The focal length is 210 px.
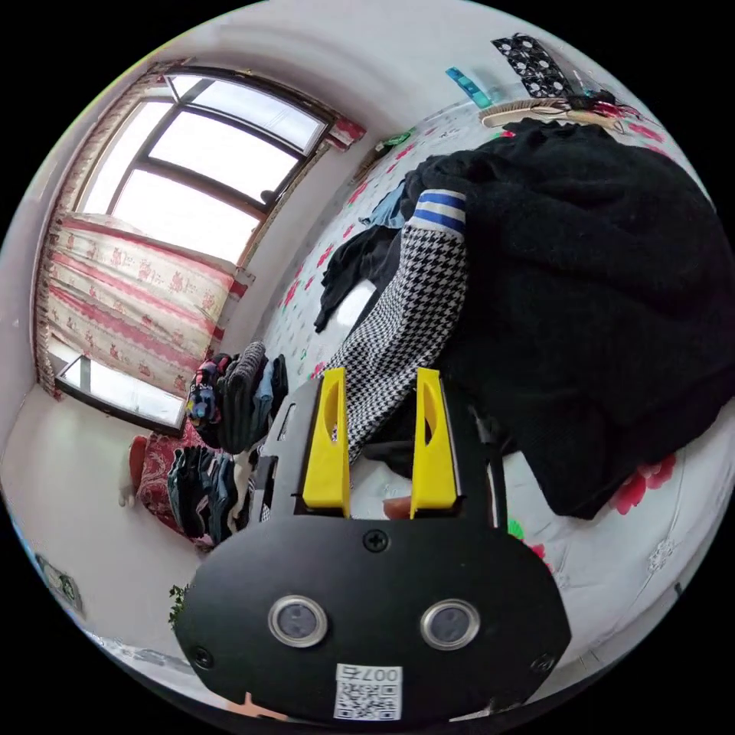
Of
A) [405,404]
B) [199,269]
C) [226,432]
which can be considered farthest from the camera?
[199,269]

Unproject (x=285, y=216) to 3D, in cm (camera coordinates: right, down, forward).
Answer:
(-56.6, -113.6, 122.6)

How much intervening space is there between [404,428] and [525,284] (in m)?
0.225

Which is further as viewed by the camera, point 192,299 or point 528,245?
point 192,299

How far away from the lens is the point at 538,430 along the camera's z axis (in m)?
0.155

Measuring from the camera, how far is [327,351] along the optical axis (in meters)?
0.559

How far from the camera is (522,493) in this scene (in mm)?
161

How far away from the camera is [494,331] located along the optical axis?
20.3 centimetres

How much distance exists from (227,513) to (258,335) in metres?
1.220

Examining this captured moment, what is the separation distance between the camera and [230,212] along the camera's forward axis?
117.1 cm

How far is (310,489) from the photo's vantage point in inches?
2.48

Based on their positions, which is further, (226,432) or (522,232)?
(226,432)

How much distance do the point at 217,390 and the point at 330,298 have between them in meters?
0.492

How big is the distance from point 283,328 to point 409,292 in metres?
0.932

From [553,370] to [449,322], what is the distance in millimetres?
128

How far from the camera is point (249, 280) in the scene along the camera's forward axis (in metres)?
1.347

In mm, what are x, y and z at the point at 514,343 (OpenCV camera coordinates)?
(149, -32, 183)

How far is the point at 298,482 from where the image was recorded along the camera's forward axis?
0.065 m

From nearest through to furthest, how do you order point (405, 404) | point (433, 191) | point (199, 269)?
point (433, 191) → point (405, 404) → point (199, 269)

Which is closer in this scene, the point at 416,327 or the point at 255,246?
the point at 416,327

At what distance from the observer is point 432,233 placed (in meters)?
0.198

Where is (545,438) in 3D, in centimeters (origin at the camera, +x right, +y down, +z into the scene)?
(16.2, 5.6, 14.9)

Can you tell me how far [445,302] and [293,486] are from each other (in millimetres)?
236
